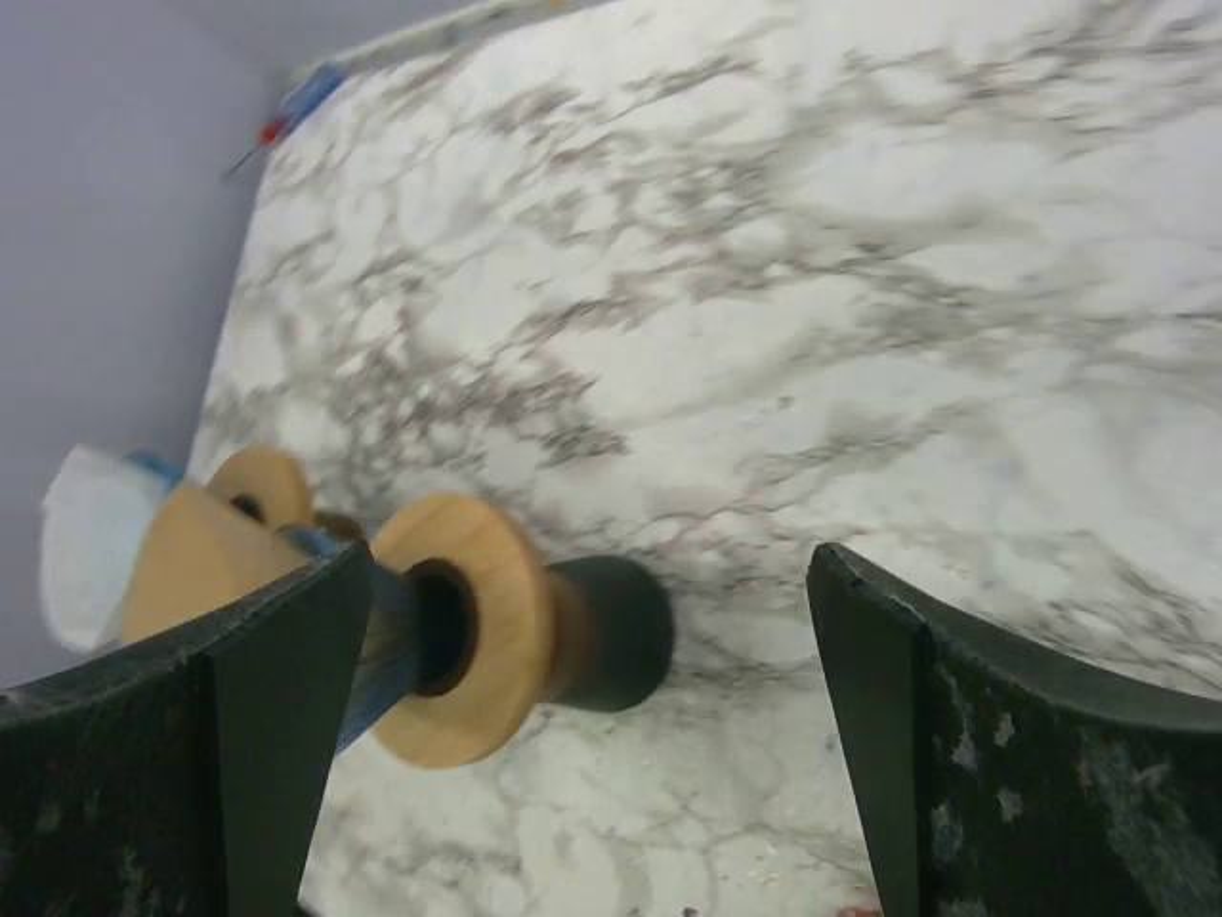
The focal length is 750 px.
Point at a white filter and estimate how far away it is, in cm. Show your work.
Location: (104, 501)
Opposite edges: (56, 637), (118, 458)
Size in pixels = √((118 - 56)² + (637 - 458)²) = 189 px
True size ≈ 9.6 cm
Distance = focal length × true size / size in pixels = 750 × 9.6 / 189 = 38.1 cm
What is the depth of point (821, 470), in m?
0.393
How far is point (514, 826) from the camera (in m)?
0.464
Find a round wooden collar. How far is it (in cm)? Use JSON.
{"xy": [447, 730], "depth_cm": 31.7}
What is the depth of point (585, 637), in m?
0.364
